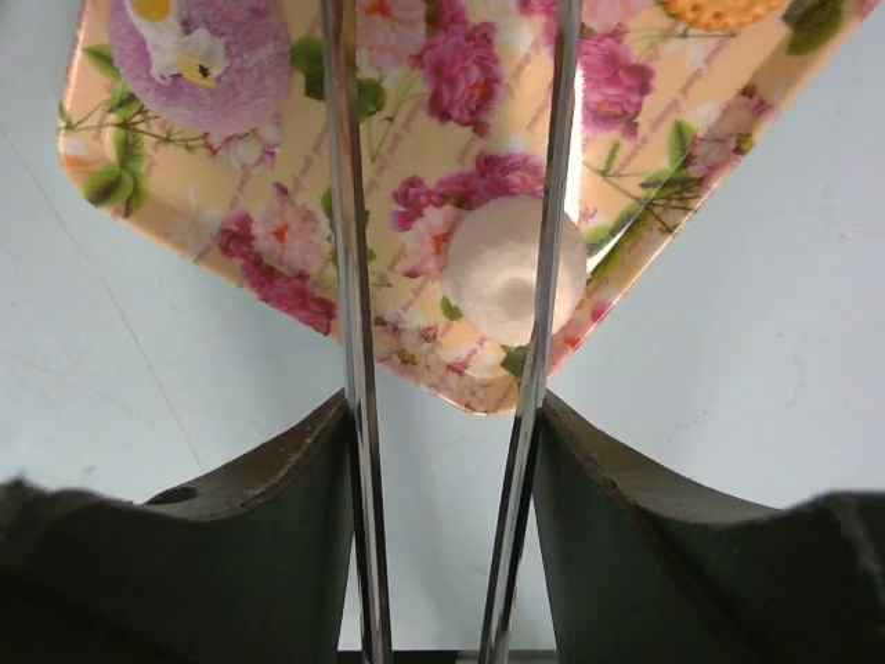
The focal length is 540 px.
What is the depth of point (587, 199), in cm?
20.6
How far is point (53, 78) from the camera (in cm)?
20.3
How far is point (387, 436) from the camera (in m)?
0.275
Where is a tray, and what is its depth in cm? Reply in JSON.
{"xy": [678, 97], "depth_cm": 18.7}
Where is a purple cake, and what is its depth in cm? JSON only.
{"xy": [208, 62], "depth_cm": 15.7}
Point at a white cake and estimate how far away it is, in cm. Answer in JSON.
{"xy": [490, 275], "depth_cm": 19.5}
